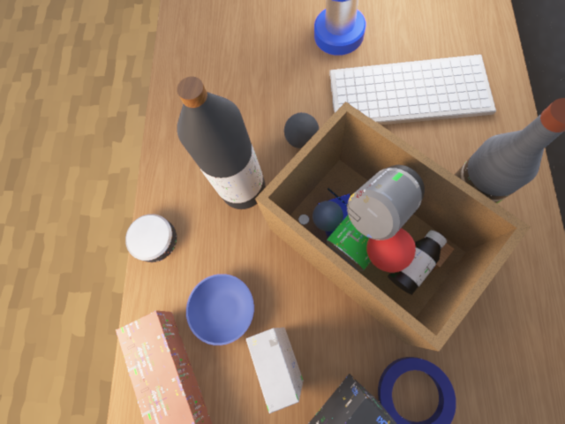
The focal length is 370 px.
Depth estimate for the ball at [300, 129], please.
25.8 inches.
Give me the range from the camera to the jar at [386, 201].
17.5 inches.
In the actual world, the surface at [340, 169] is how far from the ball at [300, 129]?
4.3 inches.
How far is the surface at [544, 171] from where the picture was taken?
26.0 inches.
What's the z-distance of the bowl at [220, 309] from the camera?
25.0 inches.
distance from camera to the surface at [393, 87]?
28.3 inches.
which is nearer, the surface at [473, 208] or the surface at [454, 243]
The surface at [473, 208].
What's the camera depth reading for the surface at [484, 93]?
27.5 inches.
